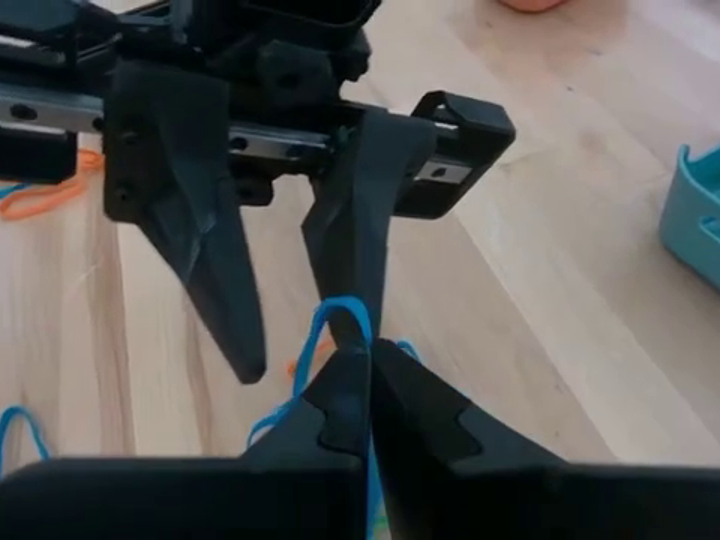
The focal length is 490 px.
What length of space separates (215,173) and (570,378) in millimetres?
218

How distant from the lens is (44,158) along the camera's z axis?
5.84 inches

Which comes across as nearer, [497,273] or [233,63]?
[233,63]

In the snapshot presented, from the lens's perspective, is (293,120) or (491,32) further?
(491,32)

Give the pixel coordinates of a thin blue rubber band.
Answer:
(329, 338)

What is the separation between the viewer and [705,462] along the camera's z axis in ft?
0.76

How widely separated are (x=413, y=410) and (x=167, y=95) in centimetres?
9.8

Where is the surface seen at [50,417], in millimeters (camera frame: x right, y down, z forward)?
(-189, 90, 282)

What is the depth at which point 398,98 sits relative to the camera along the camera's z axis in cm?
40.6

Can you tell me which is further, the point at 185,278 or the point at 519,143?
the point at 519,143

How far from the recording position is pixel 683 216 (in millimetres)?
267

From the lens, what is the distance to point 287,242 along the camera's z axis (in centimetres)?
33.7

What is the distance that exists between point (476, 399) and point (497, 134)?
0.14 m

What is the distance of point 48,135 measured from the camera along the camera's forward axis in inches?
5.87

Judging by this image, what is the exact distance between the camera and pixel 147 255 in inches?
13.59

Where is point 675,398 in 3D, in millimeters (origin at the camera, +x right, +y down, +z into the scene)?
(157, 64, 249)

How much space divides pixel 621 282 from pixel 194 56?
0.26 meters

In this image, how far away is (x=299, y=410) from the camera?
69 mm
